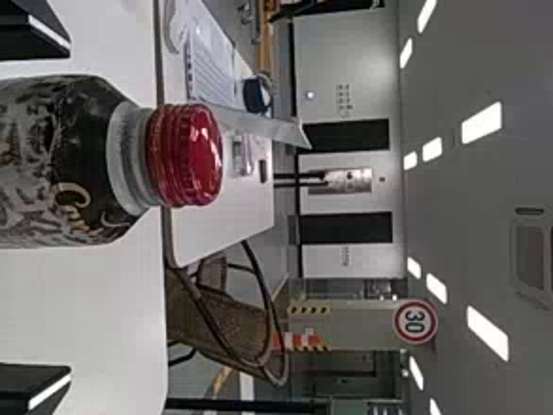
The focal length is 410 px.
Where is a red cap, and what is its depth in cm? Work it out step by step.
Pixel: (185, 140)
Edges: (184, 106), (184, 204)
Apparent size = 204 - 106 = 98 px
Real size ~ 3.6 cm
Distance = focal length * real size / apparent size = 410 * 3.6 / 98 = 15.1 cm
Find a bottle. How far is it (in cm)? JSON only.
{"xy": [57, 159], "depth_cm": 13.2}
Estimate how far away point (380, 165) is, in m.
7.835
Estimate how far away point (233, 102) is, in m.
1.167
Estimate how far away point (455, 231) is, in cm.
511.7
